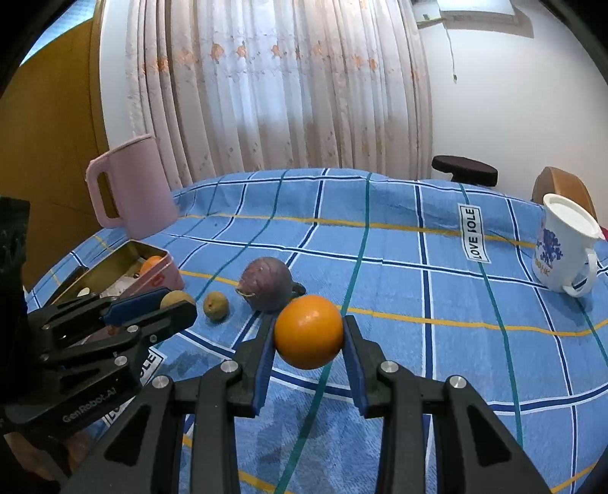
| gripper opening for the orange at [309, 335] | 3 cm |
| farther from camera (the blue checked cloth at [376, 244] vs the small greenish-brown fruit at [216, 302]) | the blue checked cloth |
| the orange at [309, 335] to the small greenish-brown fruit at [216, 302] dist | 13 cm |
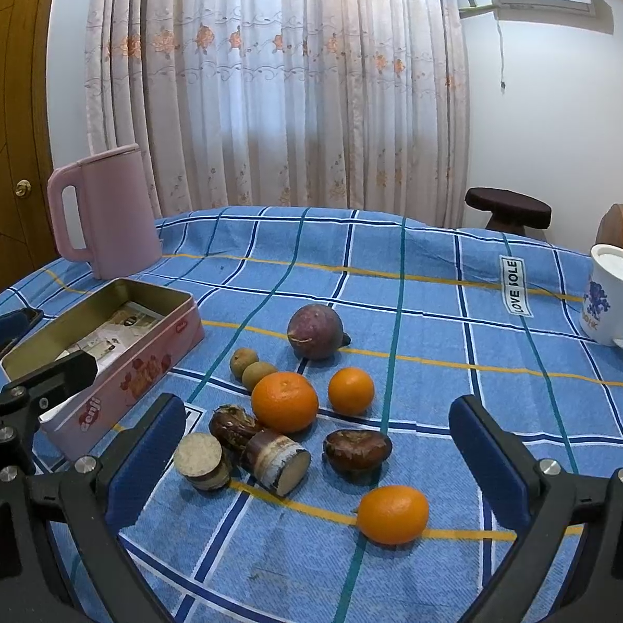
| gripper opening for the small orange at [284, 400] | 4 cm |
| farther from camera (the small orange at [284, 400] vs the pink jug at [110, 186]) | the pink jug |
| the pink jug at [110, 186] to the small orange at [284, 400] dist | 44 cm |
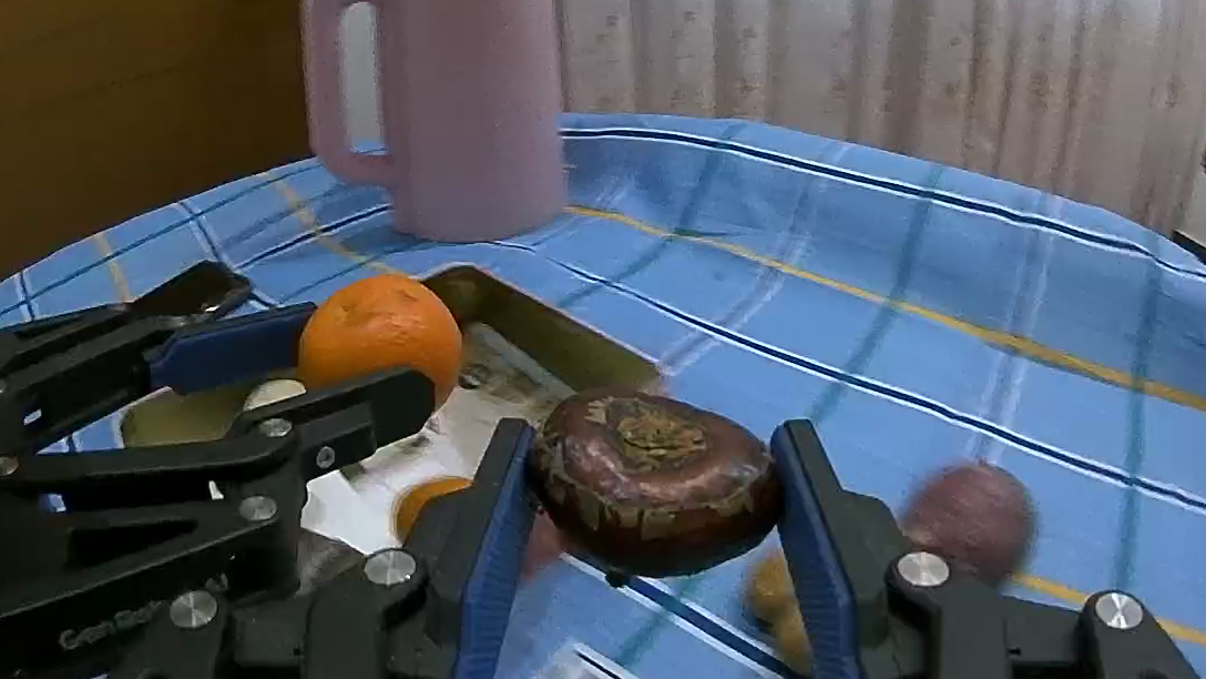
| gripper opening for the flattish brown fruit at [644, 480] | 4 cm |
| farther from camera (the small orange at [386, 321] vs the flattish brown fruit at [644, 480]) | the small orange |
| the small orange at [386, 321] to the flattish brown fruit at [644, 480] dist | 10 cm |
